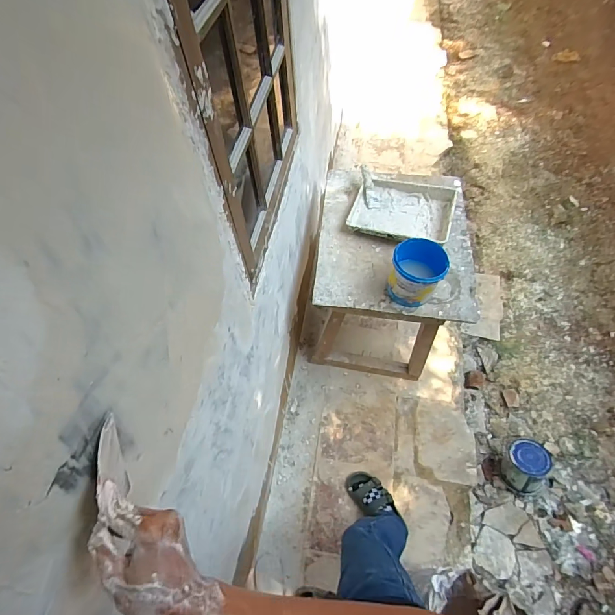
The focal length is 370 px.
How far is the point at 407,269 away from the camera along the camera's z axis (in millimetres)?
1104

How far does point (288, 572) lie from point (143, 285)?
125.4 centimetres

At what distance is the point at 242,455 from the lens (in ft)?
3.241

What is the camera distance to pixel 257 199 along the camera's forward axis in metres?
0.915

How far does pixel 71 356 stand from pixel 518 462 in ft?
5.098

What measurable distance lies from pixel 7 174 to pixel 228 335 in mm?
533

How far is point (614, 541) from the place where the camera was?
1458 millimetres

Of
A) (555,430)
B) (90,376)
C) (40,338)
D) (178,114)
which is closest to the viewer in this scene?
(40,338)

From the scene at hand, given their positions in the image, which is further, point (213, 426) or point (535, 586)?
point (535, 586)

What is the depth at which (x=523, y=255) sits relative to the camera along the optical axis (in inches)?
85.69

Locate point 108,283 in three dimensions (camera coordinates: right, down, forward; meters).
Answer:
(-0.203, -0.025, 0.378)

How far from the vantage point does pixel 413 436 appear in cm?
150.0

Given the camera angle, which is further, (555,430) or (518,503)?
(555,430)

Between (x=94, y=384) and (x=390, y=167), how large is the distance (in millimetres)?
2348

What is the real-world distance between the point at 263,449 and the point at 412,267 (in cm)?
76.1

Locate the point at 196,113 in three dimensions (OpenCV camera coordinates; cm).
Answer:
(-16.1, -28.2, 53.8)

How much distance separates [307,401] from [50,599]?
4.122 ft

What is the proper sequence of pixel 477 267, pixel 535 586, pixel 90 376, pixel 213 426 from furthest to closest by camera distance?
pixel 477 267 > pixel 535 586 > pixel 213 426 > pixel 90 376

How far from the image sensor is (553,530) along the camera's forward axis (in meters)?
1.459

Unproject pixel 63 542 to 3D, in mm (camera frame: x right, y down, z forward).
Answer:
(-235, 226, 356)

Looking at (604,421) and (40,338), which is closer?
(40,338)

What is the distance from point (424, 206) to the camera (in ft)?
4.666

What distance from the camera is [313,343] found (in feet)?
5.612
